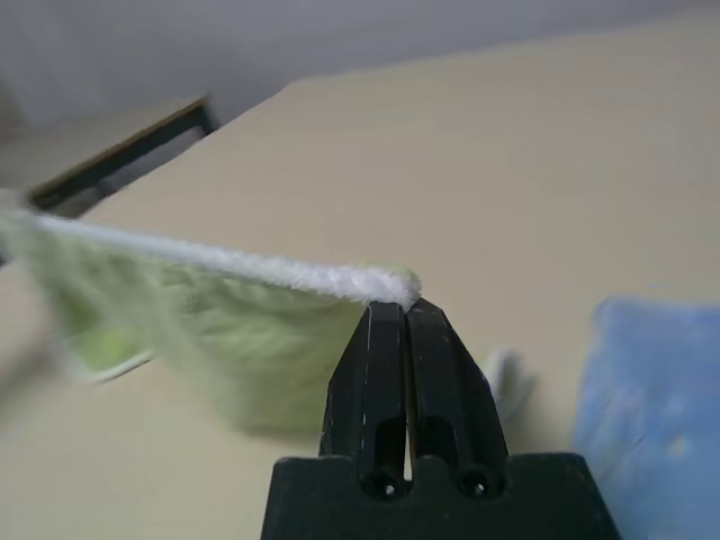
How far away does pixel (539,190) sit from the point where this was shot?
A. 281 mm B. 446 mm
Answer: B. 446 mm
i need the depth for pixel (96,82)
A. 2011 mm B. 4165 mm
Answer: A. 2011 mm
Measure how far pixel (275,23) and pixel (96,82) are from each other.
A. 1088 mm B. 1948 mm
Answer: A. 1088 mm
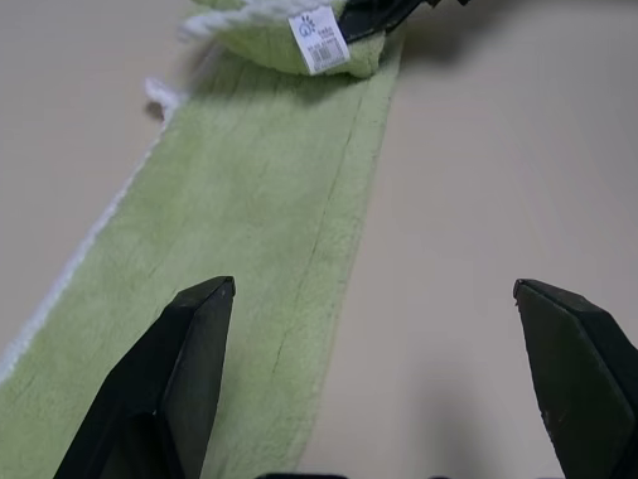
How far away does pixel (9,367) sit from the point where this was shot?
A. 586 mm B. 116 mm C. 341 mm D. 199 mm
Answer: D. 199 mm
i need the depth for pixel (167,472)
A. 211 mm B. 344 mm C. 129 mm D. 79 mm
Answer: D. 79 mm
Measure how far pixel (623,276) and pixel (162,83) are from each other.
A. 465 mm B. 275 mm
Answer: B. 275 mm
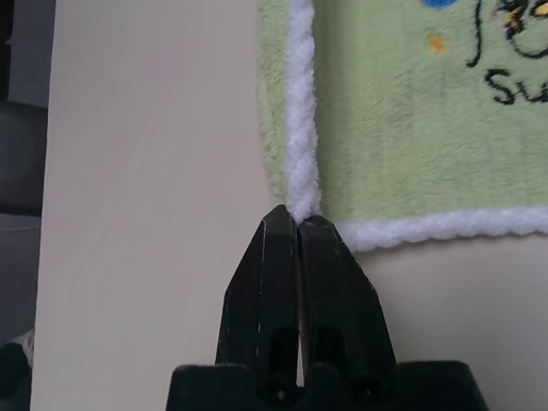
How far away does pixel (82,208) sit from the point where this was shot?
A. 79 mm B. 163 mm C. 339 mm D. 38 mm
Answer: B. 163 mm
i need the depth for pixel (368,392)
A. 21 mm B. 47 mm C. 71 mm D. 31 mm
Answer: C. 71 mm
Measure how far pixel (297,35) and pixel (368,392) are from each other.
A. 230 mm B. 111 mm
Answer: B. 111 mm
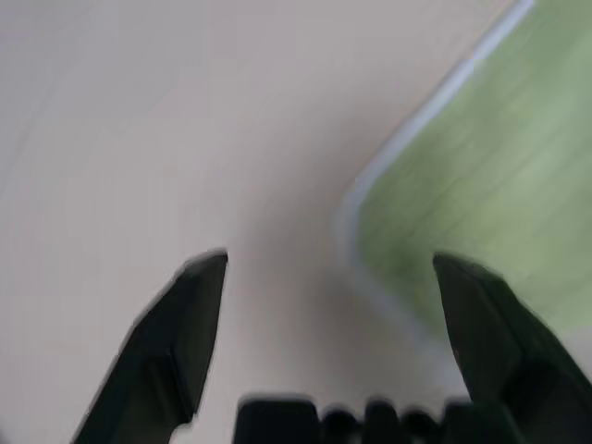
How far away does pixel (384,313) sit from the point where this was shot?
A. 201 mm B. 98 mm
Answer: A. 201 mm
i need the depth for pixel (146,275)
A. 371 mm B. 261 mm
Answer: B. 261 mm
Measure how far pixel (384,313) and pixel (146,275) are from each other.
A. 168 mm B. 255 mm
Answer: A. 168 mm
